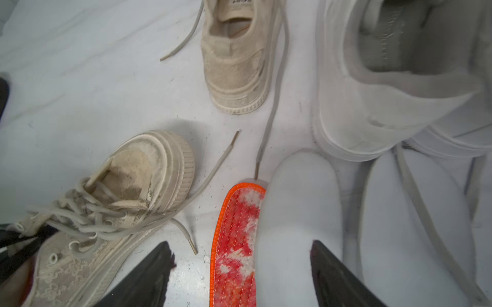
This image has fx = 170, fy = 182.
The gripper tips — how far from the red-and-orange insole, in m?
0.108
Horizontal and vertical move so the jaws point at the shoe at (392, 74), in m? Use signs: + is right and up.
[0.083, 0.082]
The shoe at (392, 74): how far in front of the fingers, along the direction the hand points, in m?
0.041
